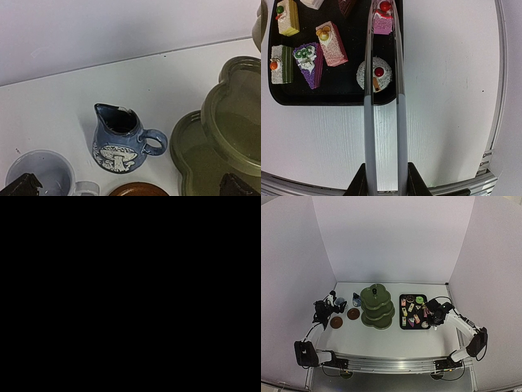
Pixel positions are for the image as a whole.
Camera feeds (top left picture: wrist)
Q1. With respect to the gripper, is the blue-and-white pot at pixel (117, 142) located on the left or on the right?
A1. Should be left.

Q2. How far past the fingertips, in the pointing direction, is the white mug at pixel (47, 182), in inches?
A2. 4.6 in forward.

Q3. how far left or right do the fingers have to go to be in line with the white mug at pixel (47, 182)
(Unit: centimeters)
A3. My estimate is 11.6 cm to the left.

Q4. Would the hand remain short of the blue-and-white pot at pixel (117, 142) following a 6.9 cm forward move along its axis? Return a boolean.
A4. True

